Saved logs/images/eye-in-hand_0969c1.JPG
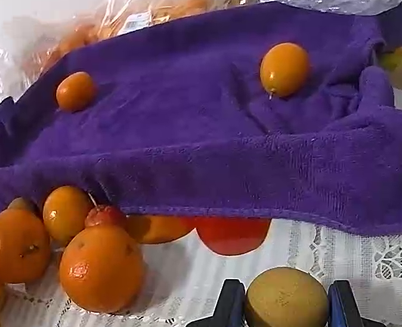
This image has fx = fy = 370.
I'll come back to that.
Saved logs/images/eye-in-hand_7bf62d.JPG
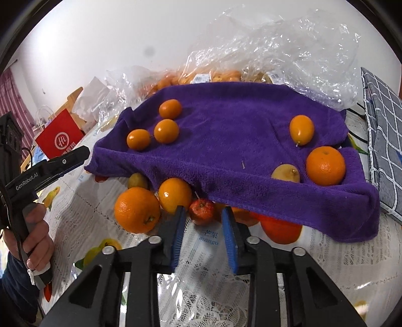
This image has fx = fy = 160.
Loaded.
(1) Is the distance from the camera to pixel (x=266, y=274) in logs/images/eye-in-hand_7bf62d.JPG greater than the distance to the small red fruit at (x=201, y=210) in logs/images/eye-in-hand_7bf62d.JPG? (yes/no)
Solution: No.
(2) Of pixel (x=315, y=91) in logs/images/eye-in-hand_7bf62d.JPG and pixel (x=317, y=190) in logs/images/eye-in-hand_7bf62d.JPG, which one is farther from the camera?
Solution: Pixel (x=315, y=91) in logs/images/eye-in-hand_7bf62d.JPG.
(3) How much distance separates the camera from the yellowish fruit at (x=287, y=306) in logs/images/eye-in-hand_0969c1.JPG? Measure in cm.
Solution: 9.8 cm.
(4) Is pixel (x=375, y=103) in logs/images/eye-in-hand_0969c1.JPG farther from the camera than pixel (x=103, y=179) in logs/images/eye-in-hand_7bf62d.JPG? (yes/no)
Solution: No.
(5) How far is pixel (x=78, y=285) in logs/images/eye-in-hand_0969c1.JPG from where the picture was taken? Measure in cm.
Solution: 14.8 cm.
